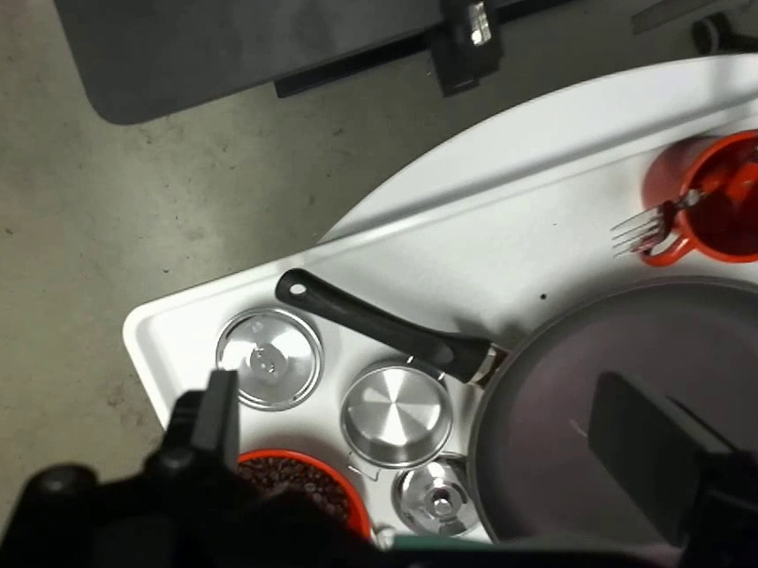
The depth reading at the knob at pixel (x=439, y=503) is 61.4 cm.
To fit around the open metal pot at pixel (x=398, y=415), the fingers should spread 10.1 cm.
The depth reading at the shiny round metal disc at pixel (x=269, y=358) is 58.5 cm.
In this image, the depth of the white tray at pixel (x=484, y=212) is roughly 54.8 cm.
